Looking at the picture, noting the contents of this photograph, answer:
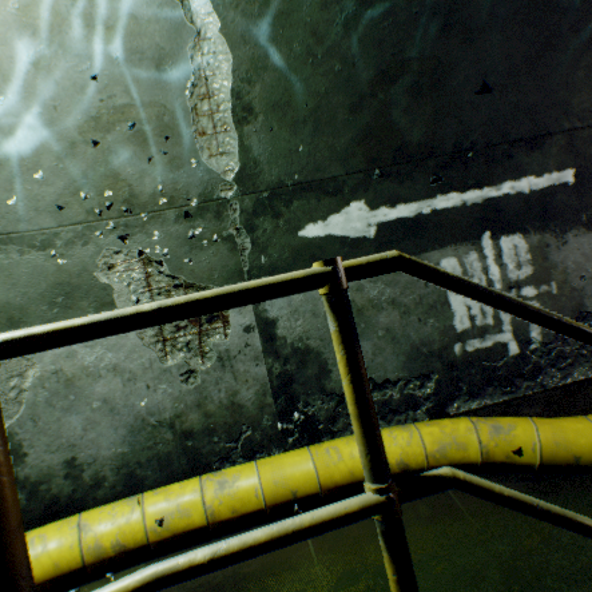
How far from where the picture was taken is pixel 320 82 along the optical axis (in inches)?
149

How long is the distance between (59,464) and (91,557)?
79 centimetres

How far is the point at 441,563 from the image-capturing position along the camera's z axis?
3130 millimetres

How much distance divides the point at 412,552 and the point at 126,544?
215 centimetres

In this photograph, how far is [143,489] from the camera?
377 centimetres

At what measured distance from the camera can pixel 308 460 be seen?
12.2 ft

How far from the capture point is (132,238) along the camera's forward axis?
12.5ft

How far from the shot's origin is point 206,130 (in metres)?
3.72

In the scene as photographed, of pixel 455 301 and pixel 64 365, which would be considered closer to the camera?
pixel 64 365

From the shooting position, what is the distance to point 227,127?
3.76m

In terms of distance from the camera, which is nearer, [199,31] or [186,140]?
[199,31]

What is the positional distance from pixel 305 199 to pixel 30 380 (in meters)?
2.92

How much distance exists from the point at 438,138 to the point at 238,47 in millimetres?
2123

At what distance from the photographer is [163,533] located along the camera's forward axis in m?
3.36

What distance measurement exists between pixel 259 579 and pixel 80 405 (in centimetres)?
201

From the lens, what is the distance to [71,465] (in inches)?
141

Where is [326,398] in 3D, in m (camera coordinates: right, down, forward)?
(0.28, 0.98, 4.18)

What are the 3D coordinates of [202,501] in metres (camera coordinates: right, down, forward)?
(-0.77, 1.66, 3.46)

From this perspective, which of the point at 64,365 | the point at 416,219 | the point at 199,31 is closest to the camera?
the point at 199,31

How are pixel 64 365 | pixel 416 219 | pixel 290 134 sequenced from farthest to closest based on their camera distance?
pixel 416 219, pixel 290 134, pixel 64 365

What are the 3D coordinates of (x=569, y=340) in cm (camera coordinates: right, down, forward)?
(279, 44, 462)

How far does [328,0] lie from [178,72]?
1.33m

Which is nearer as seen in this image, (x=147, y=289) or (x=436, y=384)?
(x=147, y=289)
